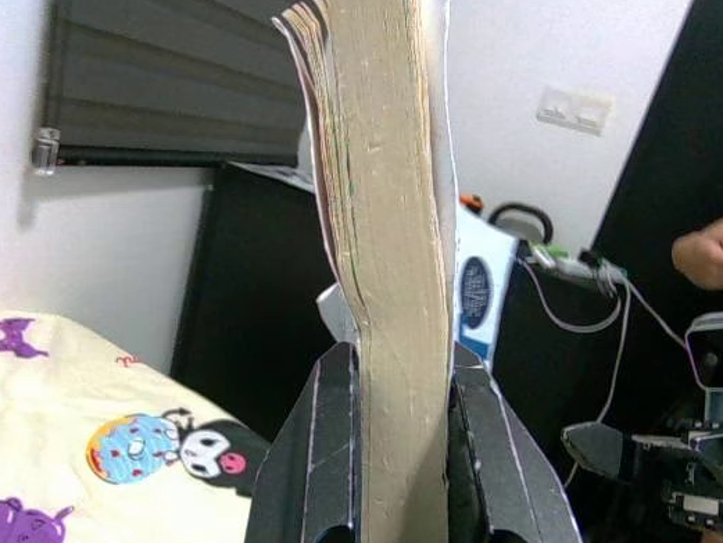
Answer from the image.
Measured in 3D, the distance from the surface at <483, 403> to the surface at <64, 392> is 920 mm.
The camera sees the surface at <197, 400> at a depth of 941 mm.
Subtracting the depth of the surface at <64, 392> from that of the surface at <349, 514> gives -785 mm.
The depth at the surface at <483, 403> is 81 mm.
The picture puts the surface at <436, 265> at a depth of 92 mm.
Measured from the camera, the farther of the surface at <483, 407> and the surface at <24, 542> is the surface at <24, 542>.
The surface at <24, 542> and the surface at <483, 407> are 698 mm apart.
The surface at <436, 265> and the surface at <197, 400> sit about 923 mm from each other.
